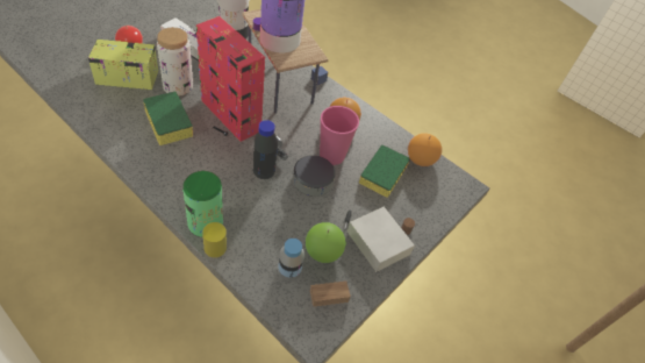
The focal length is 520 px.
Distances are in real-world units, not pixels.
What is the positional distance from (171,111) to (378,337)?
92.1 centimetres

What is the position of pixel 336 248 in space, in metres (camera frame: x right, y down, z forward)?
(0.024, 0.116, 0.917)

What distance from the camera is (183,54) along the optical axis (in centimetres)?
108.9

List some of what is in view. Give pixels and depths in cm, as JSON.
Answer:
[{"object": "can", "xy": [314, 175], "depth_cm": 103.9}, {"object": "sponge", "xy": [384, 170], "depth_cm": 107.9}]

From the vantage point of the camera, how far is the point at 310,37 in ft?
3.734

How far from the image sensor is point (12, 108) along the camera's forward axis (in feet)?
6.377

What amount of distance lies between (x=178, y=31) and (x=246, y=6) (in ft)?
0.782

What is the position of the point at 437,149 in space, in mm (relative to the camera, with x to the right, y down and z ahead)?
(238, -68, 1094)

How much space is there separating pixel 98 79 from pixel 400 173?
2.330 ft

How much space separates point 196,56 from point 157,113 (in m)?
0.233

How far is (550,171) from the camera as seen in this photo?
2.091m

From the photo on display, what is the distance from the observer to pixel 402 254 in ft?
3.172

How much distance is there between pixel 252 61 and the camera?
96.7 cm

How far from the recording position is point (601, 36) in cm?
214.8

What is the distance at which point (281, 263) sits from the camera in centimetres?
89.3
